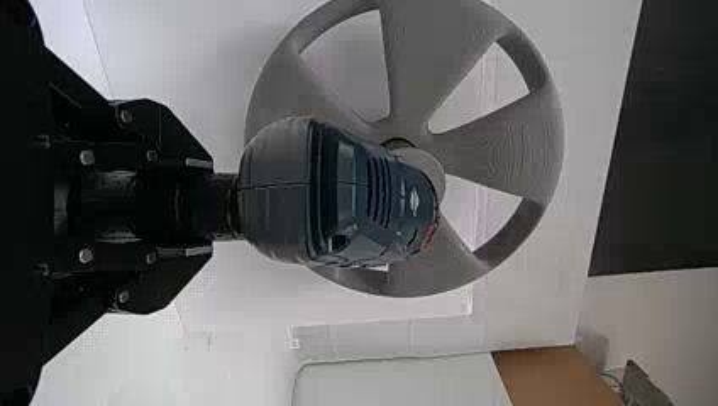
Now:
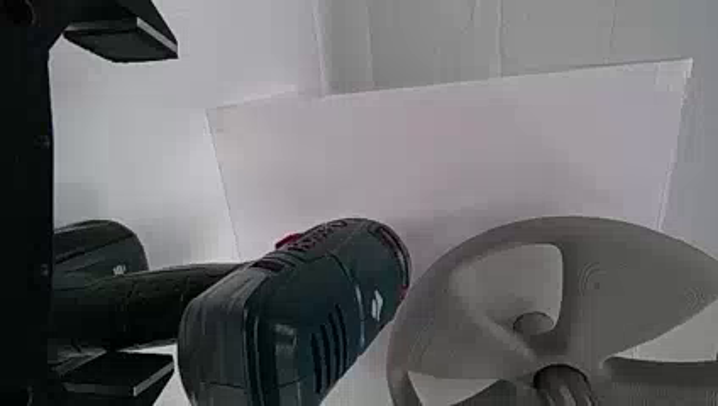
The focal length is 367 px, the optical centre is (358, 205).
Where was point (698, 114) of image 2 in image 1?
[569, 35]
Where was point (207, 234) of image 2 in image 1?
[56, 24]
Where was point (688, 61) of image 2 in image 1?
out of view
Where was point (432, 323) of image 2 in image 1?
[276, 97]
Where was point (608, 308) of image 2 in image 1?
[415, 58]
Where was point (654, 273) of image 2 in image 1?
[445, 18]
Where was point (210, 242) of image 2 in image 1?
[61, 35]
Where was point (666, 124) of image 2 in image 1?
out of view
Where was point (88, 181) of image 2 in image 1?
out of view
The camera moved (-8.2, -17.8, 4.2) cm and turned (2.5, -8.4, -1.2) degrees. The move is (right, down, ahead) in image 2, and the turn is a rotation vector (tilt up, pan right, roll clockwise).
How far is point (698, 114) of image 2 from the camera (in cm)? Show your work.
Match in image 1: (569, 35)
Lens distortion: small
Corrected for the turn = (569, 35) rotated by (-2.5, 8.4, 1.2) degrees = (646, 43)
Parallax in y = 43 - 114 = -71 px
Pixels from centre = 43 - 205 = -162 px
Depth = (focal length * move down - pixels from centre * move ahead) / parallax = (367 * (-17.8) - (-162) * 4.2) / (-71) = (-6532.6 - (-680.4)) / (-71) = -5852.2 / (-71) = 82.4 cm
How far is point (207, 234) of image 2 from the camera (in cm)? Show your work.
Match in image 1: (56, 24)
Lens distortion: small
Corrected for the turn = (56, 24) rotated by (-2.5, 8.4, 1.2) degrees = (145, 55)
Parallax in y = 55 - 234 = -179 px
Pixels from centre = 55 - 205 = -150 px
Depth = (focal length * move down - pixels from centre * move ahead) / parallax = (367 * (-17.8) - (-150) * 4.2) / (-179) = (-6532.6 - (-630)) / (-179) = -5902.6 / (-179) = 33.0 cm
